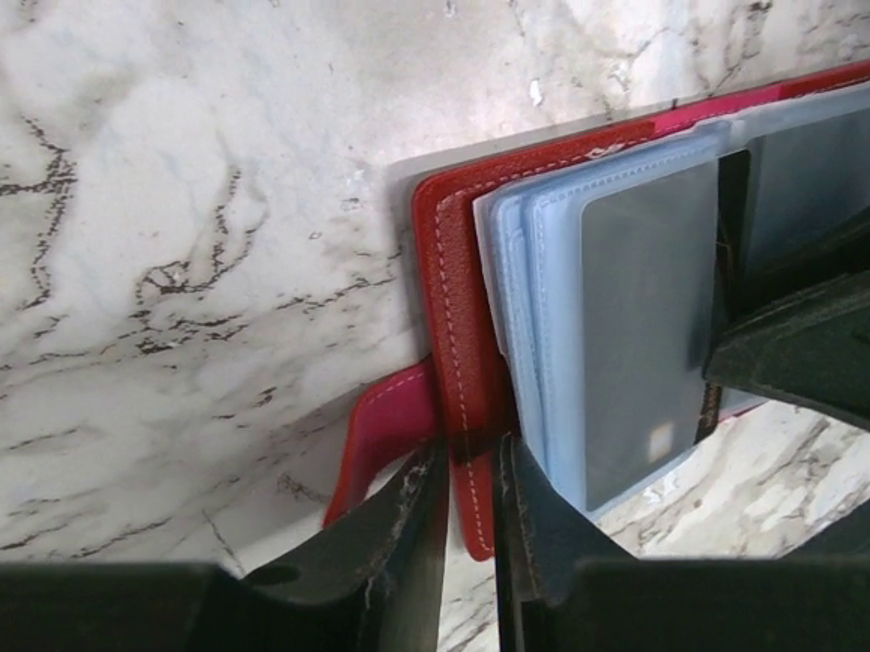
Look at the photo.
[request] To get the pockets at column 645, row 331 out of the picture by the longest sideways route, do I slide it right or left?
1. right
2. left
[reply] 2. left
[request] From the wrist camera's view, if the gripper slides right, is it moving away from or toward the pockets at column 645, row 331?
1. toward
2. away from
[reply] 1. toward
